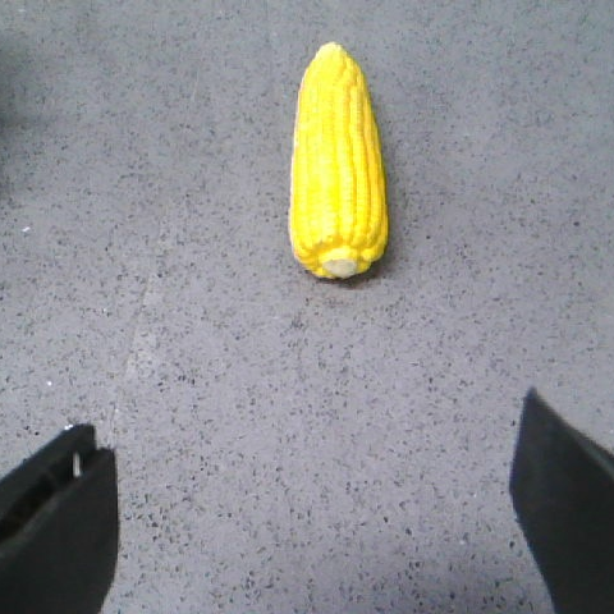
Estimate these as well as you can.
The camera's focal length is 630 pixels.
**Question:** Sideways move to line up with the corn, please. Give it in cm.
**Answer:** right 1.7 cm

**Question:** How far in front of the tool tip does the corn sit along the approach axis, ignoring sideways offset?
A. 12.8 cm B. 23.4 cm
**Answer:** B

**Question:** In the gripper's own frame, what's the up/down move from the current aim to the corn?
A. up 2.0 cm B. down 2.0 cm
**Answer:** A

